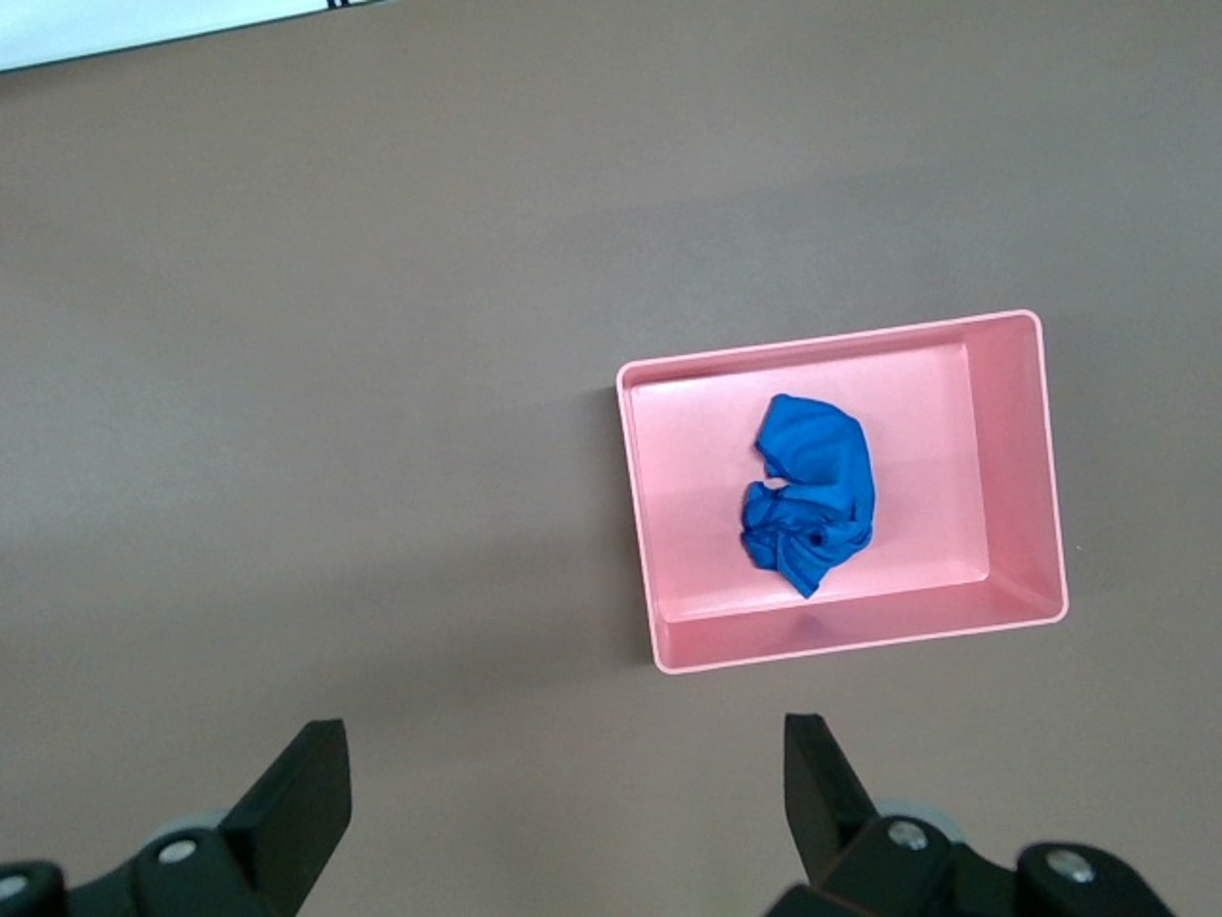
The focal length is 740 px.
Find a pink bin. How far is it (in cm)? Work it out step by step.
Position in the image: (948, 396)
Opposite edges: (637, 520), (1053, 463)
Size in pixels = sqrt((1053 - 637)^2 + (520 - 463)^2) = 420 px
Physical size: about 33.8 cm
Distance from the camera = focal length * physical size / size in pixels = 740 * 33.8 / 420 = 59.6 cm
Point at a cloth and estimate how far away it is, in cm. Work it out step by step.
Position in the image: (804, 526)
Opposite edges: (794, 585), (831, 405)
Size in pixels = sqrt((831 - 794)^2 + (585 - 405)^2) = 184 px
Physical size: about 16.0 cm
Distance from the camera = focal length * physical size / size in pixels = 740 * 16.0 / 184 = 64.3 cm
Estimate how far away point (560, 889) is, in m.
0.690
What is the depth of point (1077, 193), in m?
0.638
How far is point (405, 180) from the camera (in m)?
0.644
